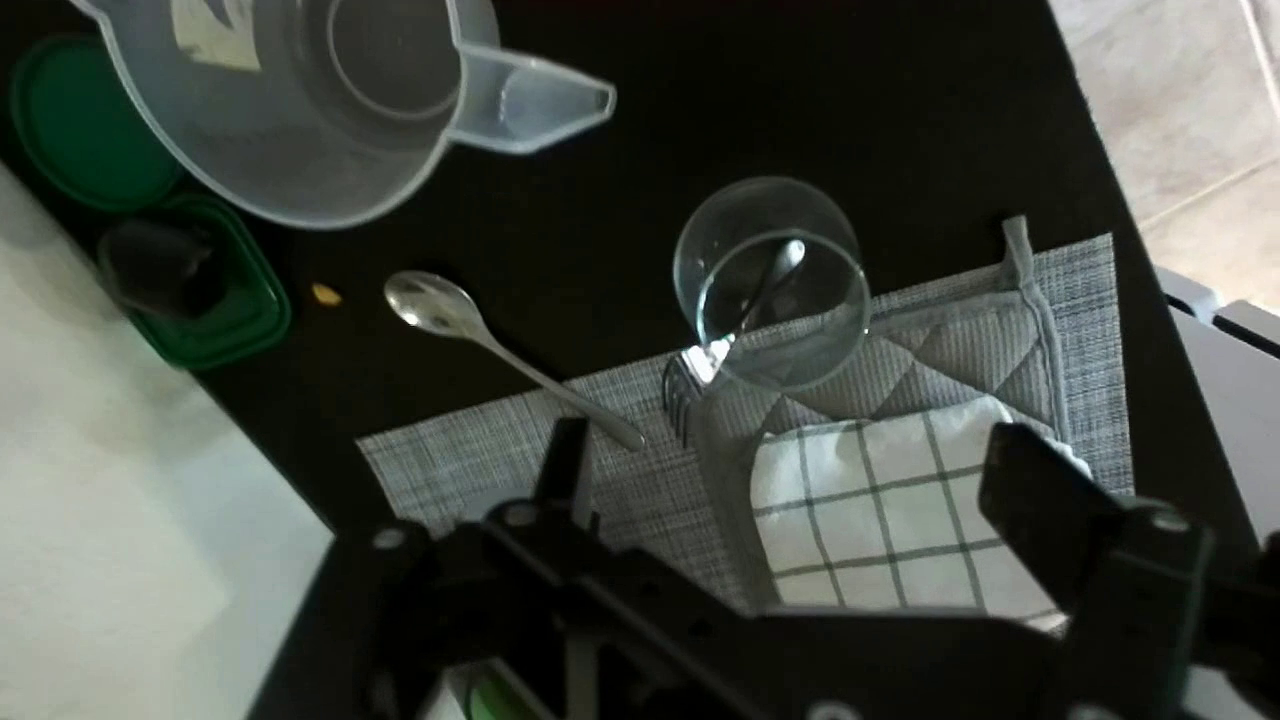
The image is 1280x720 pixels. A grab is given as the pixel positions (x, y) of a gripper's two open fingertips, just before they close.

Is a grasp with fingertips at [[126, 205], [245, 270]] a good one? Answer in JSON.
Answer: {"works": false, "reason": "blocked"}

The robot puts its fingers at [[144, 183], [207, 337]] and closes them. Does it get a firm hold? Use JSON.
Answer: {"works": true}

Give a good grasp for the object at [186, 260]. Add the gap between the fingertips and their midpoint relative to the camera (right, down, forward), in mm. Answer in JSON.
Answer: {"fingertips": [[177, 327], [179, 189]], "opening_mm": 76, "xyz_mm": [-245, -53, 386]}

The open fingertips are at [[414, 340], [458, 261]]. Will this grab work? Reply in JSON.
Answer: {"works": true}

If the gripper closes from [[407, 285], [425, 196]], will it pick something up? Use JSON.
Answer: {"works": false, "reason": "finger_hits_object"}

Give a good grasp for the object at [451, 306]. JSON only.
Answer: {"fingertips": [[415, 339], [459, 263]]}

